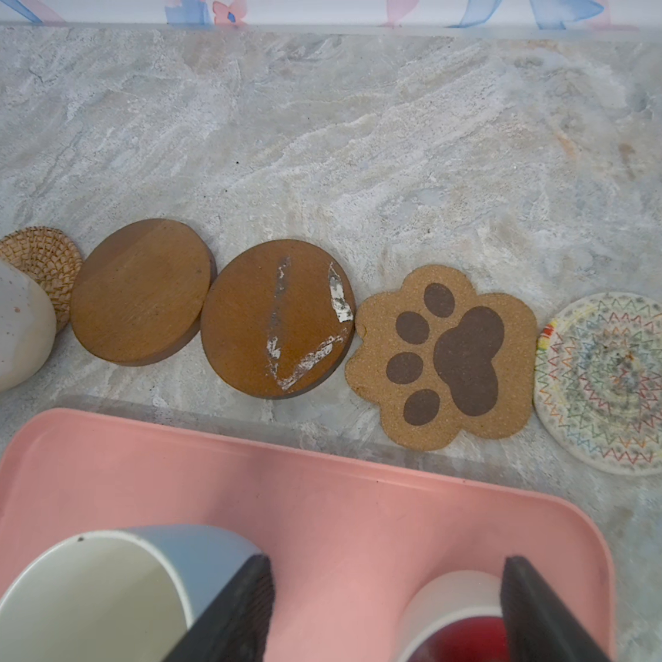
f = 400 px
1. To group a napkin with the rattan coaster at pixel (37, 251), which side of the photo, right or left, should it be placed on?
left
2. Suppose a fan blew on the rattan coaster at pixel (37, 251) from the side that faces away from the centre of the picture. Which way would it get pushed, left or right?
right
